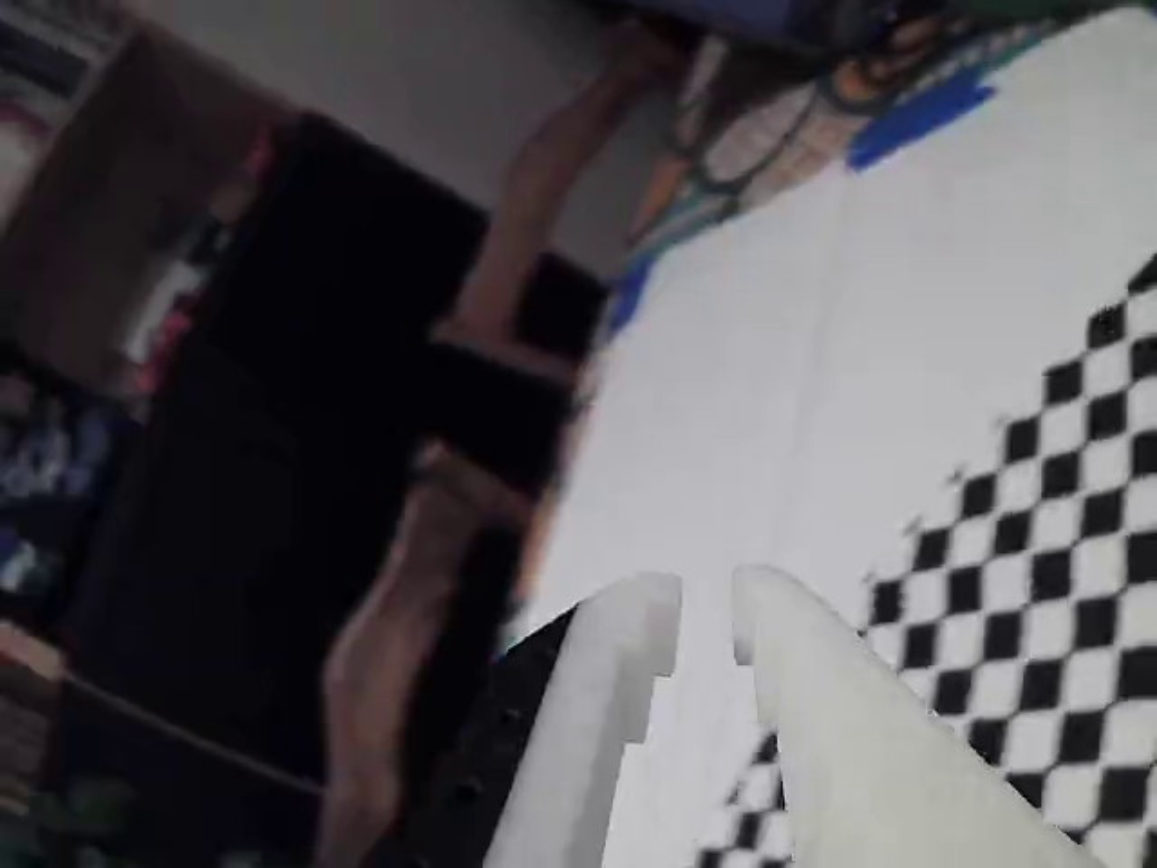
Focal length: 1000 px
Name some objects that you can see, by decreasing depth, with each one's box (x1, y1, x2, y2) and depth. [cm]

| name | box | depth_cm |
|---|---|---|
| colorful patterned cloth | [631, 22, 1058, 262] | 63.2 |
| blue tape | [846, 69, 996, 172] | 49.5 |
| white paper sheet | [522, 9, 1157, 866] | 48.9 |
| black and white checkered paper | [698, 259, 1157, 868] | 30.6 |

